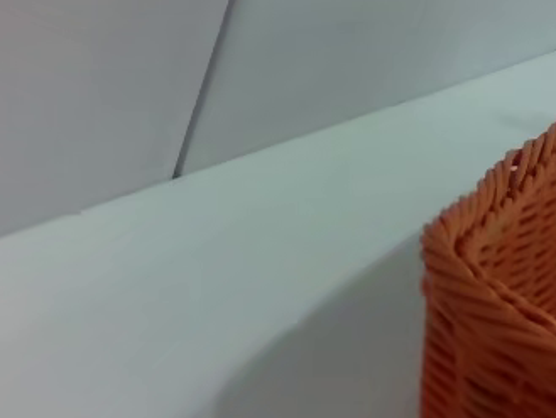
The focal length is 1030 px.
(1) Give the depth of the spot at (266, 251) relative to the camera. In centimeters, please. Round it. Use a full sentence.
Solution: In camera coordinates, the spot at (266, 251) has a depth of 41 centimeters.
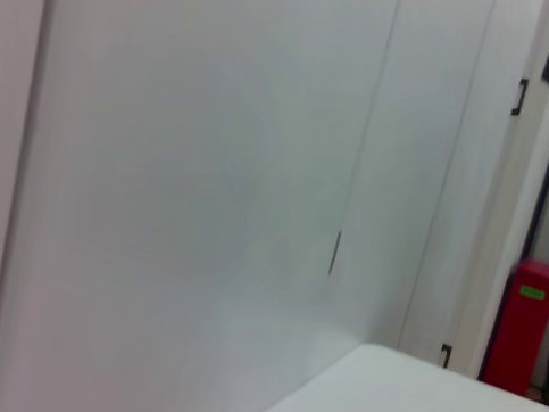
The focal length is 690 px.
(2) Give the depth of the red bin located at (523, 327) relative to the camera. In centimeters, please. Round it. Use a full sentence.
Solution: In camera coordinates, the red bin located at (523, 327) has a depth of 197 centimeters.
